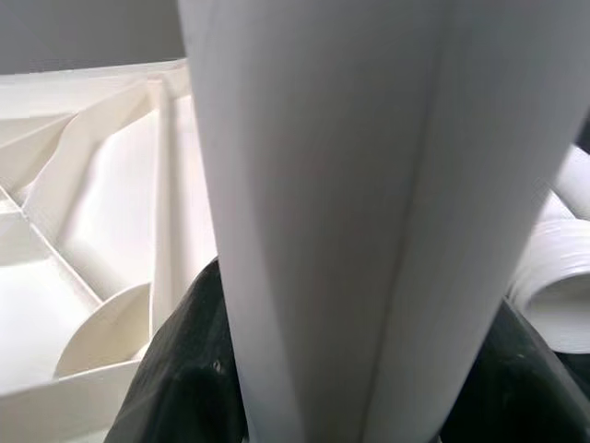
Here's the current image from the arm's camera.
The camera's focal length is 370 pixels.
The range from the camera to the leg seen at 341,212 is 5.0 cm.
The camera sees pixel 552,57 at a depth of 4.4 cm.
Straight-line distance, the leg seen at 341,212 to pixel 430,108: 1.7 cm.
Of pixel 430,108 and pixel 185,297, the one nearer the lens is pixel 430,108.
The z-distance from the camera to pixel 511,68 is 4.4 cm.
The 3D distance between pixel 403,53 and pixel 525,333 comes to 5.0 cm.
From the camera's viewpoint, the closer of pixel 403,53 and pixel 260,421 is pixel 403,53.
